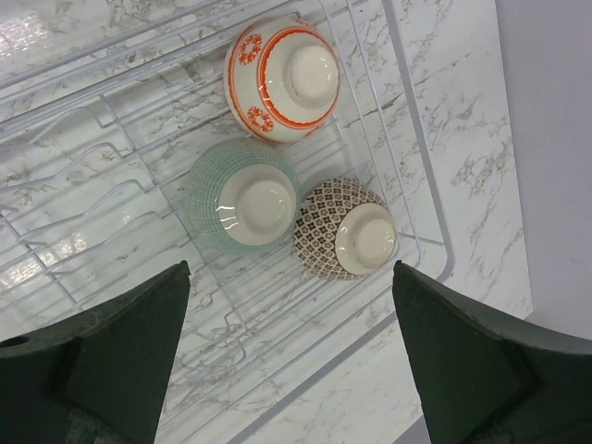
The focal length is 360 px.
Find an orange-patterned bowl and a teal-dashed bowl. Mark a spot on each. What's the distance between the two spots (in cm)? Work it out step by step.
Orange-patterned bowl: at (280, 65), depth ≈ 28.9 cm
Teal-dashed bowl: at (228, 156), depth ≈ 30.3 cm
Gap across the image ≈ 8.4 cm
Depth gap = 30.3 - 28.9 = 1.4 cm
Distance = sqrt(gap across the image^2 + depth gap^2) = sqrt(8.4^2 + 1.4^2) = 8.5 cm
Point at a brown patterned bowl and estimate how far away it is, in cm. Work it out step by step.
Pixel: (344, 233)
Edge pixels: (326, 181), (358, 277)
Apparent size = sqrt((358 - 326)^2 + (277 - 181)^2) = 101 px
True size ≈ 10.4 cm
Depth = focal length * true size / apparent size = 360 * 10.4 / 101 = 37.1 cm
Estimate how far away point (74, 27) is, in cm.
27.7
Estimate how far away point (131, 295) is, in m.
0.110
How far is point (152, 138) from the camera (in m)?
0.321
